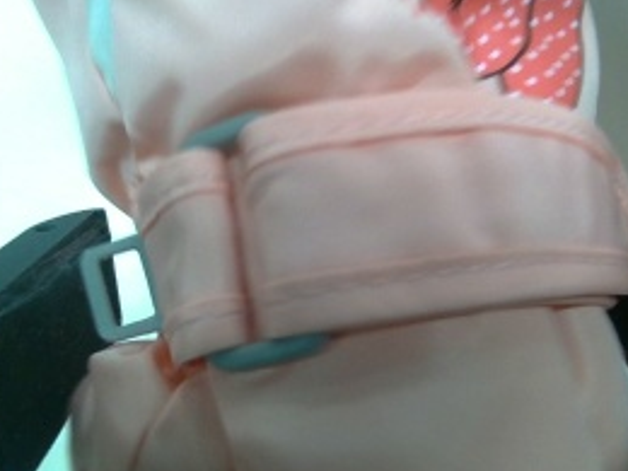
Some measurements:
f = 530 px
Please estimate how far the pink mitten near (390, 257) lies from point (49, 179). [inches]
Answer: 6.1
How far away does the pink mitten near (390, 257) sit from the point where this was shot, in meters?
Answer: 0.056
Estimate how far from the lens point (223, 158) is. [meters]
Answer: 0.061
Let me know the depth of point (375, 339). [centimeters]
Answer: 5.6
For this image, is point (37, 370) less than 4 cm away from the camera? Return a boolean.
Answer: false
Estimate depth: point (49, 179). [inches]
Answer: 6.9
